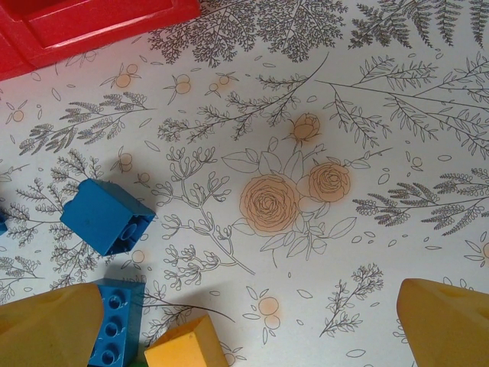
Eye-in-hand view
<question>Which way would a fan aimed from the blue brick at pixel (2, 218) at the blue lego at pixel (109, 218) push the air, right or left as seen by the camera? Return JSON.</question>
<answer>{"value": "right"}</answer>
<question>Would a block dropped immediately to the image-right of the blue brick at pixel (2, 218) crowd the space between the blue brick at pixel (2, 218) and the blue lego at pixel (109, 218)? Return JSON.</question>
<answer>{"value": "yes"}</answer>
